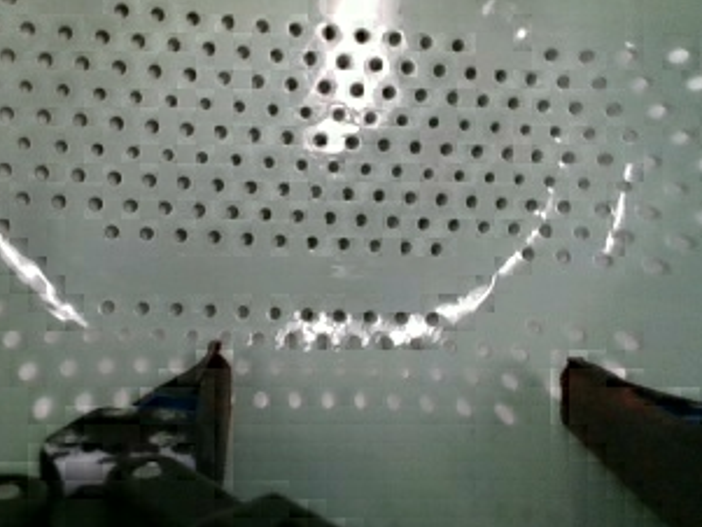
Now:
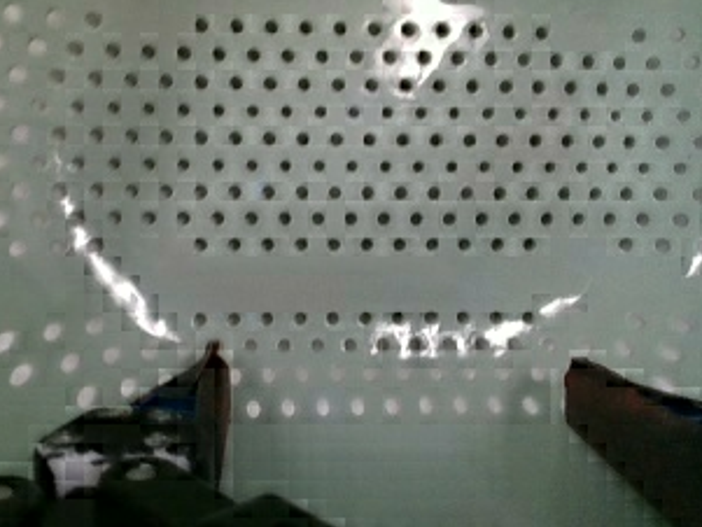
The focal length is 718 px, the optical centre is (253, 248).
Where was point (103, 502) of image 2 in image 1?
on the gripper
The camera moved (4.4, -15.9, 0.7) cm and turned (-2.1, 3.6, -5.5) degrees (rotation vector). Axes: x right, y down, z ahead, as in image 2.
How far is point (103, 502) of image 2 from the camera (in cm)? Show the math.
Match in image 1: it moves with the camera, so can't triangulate
Estimated depth ≈ 10.2 cm
